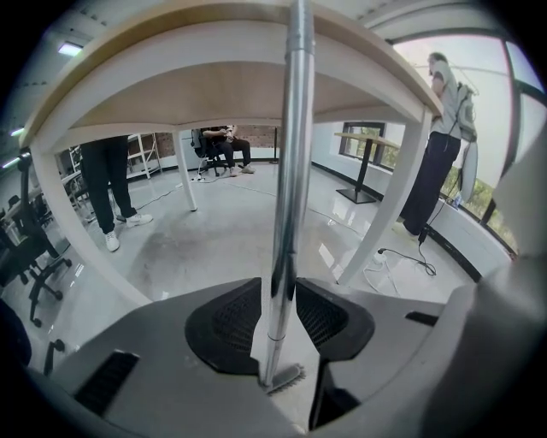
Question: What distance separates the surface at (317, 133) from the surface at (215, 260)? [meters] Use a full sentence.
Answer: The vector from the surface at (317, 133) to the surface at (215, 260) has a length of 3.35 meters.

Question: What distance separates the surface at (244, 216) from the surface at (243, 142)? [meters] Use a full sentence.
Answer: The vector from the surface at (244, 216) to the surface at (243, 142) has a length of 1.49 meters.

Question: What distance separates the surface at (337, 180) from the surface at (332, 162)? [meters] Use a full sentence.
Answer: The vector from the surface at (337, 180) to the surface at (332, 162) has a length of 0.58 meters.

Question: From the camera, how far is the surface at (337, 180)? [meters] Use a full sentence.
Answer: Measured from the camera, the surface at (337, 180) is 2.20 meters away.

Question: From where the camera stands, is the surface at (243, 142) or the surface at (317, 133) closer? Use a full sentence.
Answer: Of the surface at (243, 142) and the surface at (317, 133), the shallower in depth is the surface at (243, 142).

Question: I'd like to know how much farther the surface at (244, 216) is than the surface at (215, 260) from where the camera is. [meters] Use a full sentence.
Answer: Taking the surface at (215, 260) as the reference, the surface at (244, 216) is farther away by 0.37 meters.

